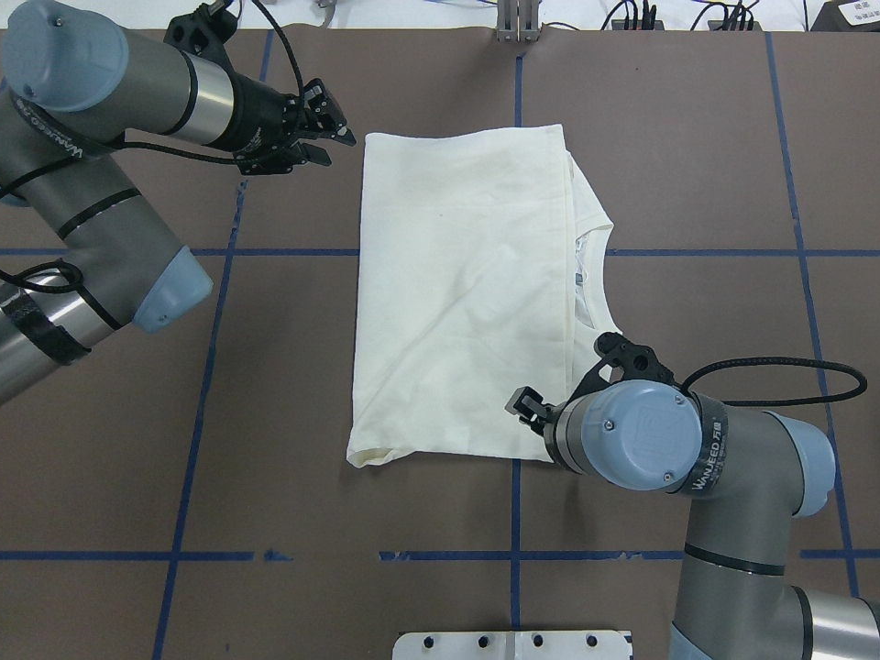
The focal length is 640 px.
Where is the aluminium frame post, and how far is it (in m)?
(516, 20), 0.991 m
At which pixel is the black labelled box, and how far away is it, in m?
(839, 16), 1.118 m
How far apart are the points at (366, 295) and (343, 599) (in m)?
0.375
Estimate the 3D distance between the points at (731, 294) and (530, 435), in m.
0.341
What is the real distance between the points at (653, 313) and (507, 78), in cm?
45.0
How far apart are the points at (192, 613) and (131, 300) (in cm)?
39.8
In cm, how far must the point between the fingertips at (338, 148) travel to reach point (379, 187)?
15.3
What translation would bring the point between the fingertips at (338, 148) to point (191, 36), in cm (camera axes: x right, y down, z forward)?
-9.2, -6.1, -15.7
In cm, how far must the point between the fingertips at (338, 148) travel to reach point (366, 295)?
19.5
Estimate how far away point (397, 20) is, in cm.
119.2
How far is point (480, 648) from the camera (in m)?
0.708
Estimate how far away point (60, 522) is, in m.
0.763
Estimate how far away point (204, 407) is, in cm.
82.0
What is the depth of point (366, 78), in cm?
100.9
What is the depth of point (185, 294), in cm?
56.4
